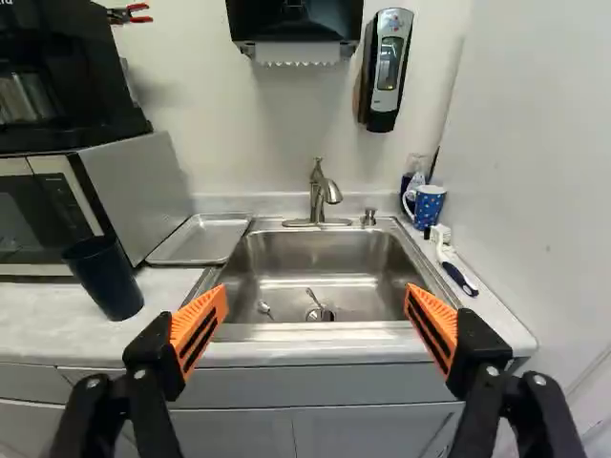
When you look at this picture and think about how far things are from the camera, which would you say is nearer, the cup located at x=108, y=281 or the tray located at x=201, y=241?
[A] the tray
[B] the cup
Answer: B
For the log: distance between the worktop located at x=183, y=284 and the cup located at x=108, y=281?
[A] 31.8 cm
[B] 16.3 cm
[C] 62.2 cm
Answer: B
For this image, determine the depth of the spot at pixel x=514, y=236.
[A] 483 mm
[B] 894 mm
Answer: A
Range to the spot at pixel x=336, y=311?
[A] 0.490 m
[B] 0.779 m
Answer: B
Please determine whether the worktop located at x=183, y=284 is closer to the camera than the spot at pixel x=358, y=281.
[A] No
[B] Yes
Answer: B
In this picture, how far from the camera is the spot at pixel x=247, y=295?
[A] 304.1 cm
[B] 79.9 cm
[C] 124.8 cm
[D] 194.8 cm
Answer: B
